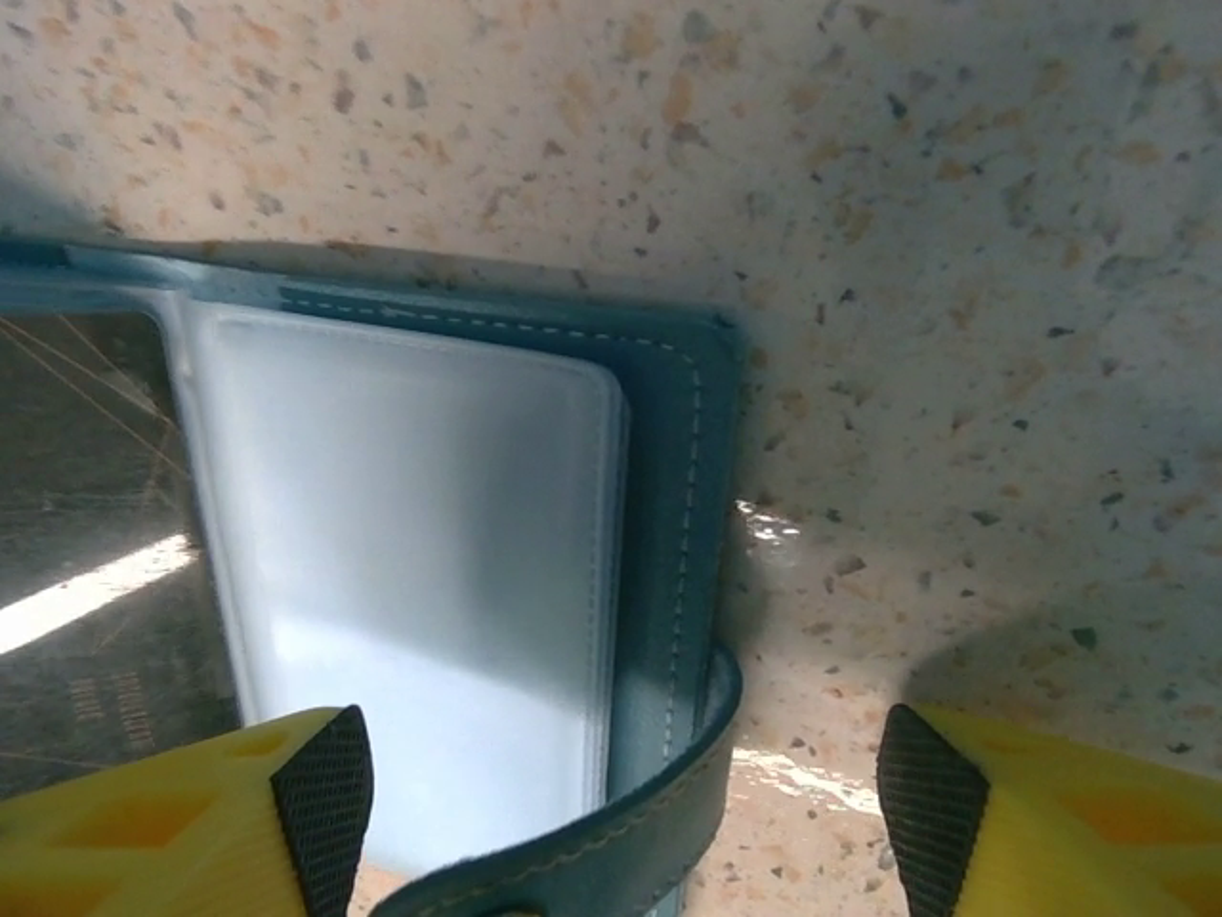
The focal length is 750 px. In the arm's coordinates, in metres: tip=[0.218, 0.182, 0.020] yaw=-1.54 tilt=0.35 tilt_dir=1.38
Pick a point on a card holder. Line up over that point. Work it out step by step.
Card holder: pixel (409, 491)
Going straight down, the gripper lands at: (652, 687)
Offset right in the image ≈ -0.035 m
Offset up in the image ≈ 0.025 m
Image right, in the arm's axes = (cos(yaw), sin(yaw)) = (cos(-1.54), sin(-1.54)) = (0.031, -1.000)
Image up, in the arm's axes = (-sin(yaw), cos(yaw)) = (1.000, 0.031)
Move = offset right * image right + offset up * image up = -0.035 * (0.031, -1.000) + 0.025 * (1.000, 0.031) = (0.024, 0.036) m
Target = tip + move = (0.218, 0.182) + (0.024, 0.036) = (0.242, 0.218) m
Length of the move = sqrt(0.024^2 + 0.036^2) = 0.043 m
Lined up before moving (within 0.02 m)? 0.043 >= 0.02, so no
